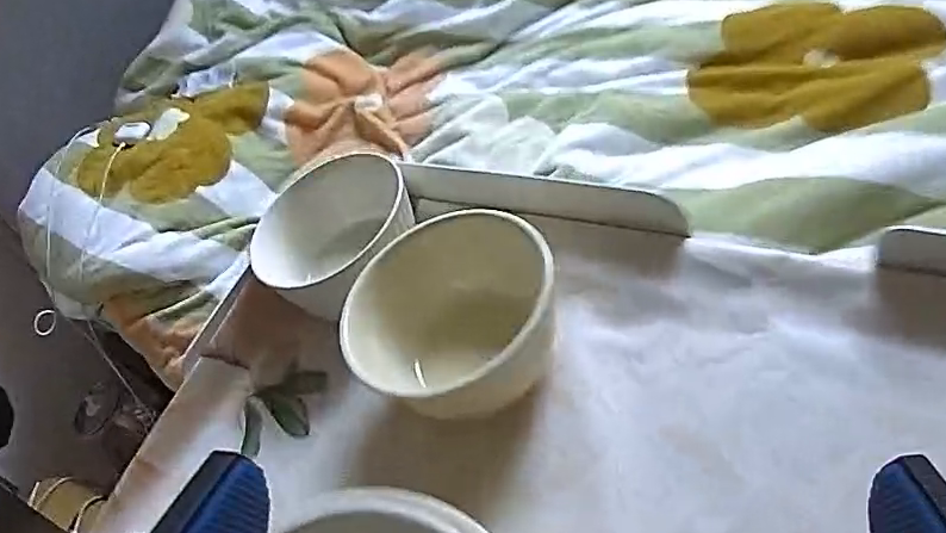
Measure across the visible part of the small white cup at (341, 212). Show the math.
Actual size ≈ 11.7 cm
Edge pixels: (279, 292), (387, 156)
Size in the image = sqrt((387 - 279)^2 + (292 - 156)^2) = 174 px
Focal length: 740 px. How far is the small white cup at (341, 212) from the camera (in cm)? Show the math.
Distance = focal length * actual size / size in the image = 740 * 11.7 / 174 = 49.8 cm
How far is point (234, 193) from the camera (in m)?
0.921
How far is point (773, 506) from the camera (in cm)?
30.4
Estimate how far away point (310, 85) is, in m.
0.989
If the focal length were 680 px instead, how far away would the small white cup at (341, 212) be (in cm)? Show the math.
Distance = focal length * actual size / size in the image = 680 * 11.7 / 174 = 45.7 cm
